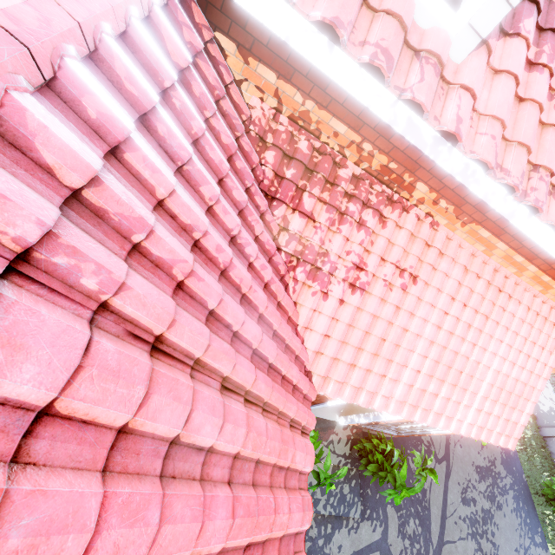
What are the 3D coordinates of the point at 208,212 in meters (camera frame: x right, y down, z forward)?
(-0.58, -0.55, 2.35)

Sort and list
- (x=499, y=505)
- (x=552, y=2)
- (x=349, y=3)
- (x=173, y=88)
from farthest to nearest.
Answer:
(x=499, y=505)
(x=552, y=2)
(x=349, y=3)
(x=173, y=88)

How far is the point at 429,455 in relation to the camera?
9203mm

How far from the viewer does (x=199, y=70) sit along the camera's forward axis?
98.7 inches

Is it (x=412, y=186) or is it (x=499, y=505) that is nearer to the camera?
(x=412, y=186)

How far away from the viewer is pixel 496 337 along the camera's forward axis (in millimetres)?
5270

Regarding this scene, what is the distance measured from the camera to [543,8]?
3.30 m

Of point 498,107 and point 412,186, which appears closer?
point 498,107

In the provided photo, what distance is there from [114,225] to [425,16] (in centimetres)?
322

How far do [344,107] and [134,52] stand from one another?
2274 millimetres

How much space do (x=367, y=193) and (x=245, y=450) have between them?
3.45 meters

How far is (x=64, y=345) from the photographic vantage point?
1130mm

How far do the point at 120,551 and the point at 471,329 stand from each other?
572cm

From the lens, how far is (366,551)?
6.74 metres

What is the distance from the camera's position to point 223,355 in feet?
6.92

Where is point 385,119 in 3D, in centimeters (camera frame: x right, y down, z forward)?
(105, -154, 270)

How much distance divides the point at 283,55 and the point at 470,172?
2.36m

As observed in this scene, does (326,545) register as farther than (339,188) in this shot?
Yes

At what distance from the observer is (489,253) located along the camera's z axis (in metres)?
4.79

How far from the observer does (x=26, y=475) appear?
1.00 meters

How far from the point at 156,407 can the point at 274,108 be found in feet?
10.9

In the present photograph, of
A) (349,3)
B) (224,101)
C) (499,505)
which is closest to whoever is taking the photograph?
(349,3)

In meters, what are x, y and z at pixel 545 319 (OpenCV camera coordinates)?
(5.56, 0.87, 5.75)
